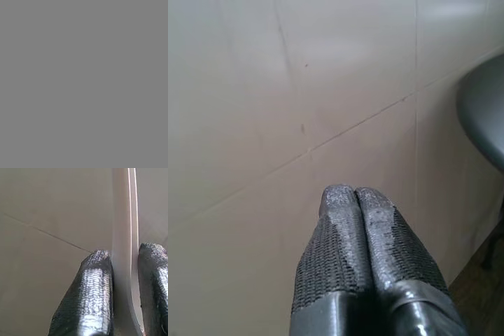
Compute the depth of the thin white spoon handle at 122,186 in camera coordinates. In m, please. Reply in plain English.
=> Estimated at 0.09m.
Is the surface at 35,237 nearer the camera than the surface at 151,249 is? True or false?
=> false
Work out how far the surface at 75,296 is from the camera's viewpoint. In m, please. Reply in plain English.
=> Roughly 0.07m from the viewpoint.
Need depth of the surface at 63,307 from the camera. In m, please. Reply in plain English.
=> 0.07m.
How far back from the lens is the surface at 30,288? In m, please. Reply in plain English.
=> The camera is 0.41m from the surface at 30,288.
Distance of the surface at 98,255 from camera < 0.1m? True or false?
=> true
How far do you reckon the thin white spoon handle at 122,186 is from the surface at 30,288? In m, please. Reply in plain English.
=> My estimate is 0.35m.
